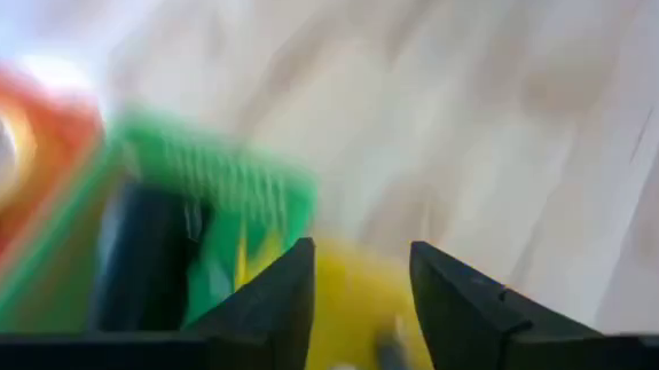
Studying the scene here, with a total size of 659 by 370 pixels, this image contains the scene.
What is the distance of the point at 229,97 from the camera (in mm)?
271

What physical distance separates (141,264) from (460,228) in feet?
0.63

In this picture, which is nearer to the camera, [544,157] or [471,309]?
[471,309]

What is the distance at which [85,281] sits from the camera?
20.8 centimetres

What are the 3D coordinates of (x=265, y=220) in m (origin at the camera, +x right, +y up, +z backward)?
(-0.035, -0.019, -0.202)

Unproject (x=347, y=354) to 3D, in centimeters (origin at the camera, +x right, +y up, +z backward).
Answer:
(1.0, -9.8, -21.1)

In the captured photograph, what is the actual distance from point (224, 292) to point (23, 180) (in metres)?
0.12

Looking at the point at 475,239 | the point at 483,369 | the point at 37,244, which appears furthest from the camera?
the point at 475,239

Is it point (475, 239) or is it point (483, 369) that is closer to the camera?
point (483, 369)

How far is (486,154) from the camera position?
0.26m

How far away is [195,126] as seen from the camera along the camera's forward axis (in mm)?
265

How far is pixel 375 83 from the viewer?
27.5 centimetres

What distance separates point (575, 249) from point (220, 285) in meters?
0.23

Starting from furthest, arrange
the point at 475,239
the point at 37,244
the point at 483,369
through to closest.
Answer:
the point at 475,239 > the point at 37,244 > the point at 483,369

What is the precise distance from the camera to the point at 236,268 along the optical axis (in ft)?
0.69

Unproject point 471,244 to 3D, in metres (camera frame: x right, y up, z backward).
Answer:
(0.092, -0.039, -0.240)

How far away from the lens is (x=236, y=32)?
0.946 ft

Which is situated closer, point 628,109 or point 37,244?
point 37,244

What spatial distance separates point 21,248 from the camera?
0.641 feet

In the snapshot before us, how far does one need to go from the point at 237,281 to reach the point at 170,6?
22.8 centimetres

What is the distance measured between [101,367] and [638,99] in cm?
35.3

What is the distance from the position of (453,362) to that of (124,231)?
0.17 m

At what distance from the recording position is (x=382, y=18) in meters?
0.29
